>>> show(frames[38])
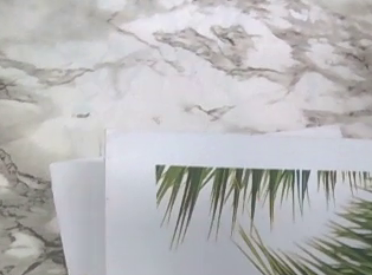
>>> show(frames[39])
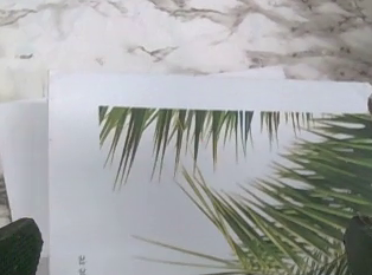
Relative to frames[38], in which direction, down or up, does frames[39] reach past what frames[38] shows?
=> down
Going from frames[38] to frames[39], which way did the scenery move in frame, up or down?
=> up
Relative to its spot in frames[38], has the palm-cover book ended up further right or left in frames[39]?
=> left
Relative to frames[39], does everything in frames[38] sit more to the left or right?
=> right
